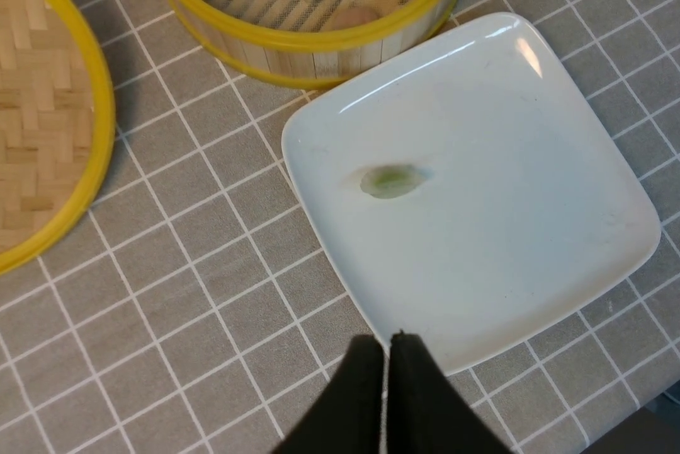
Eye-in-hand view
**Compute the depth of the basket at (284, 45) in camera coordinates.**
Around 40.0 cm

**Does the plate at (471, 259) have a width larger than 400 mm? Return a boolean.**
False

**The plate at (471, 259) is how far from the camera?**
Around 43.8 cm

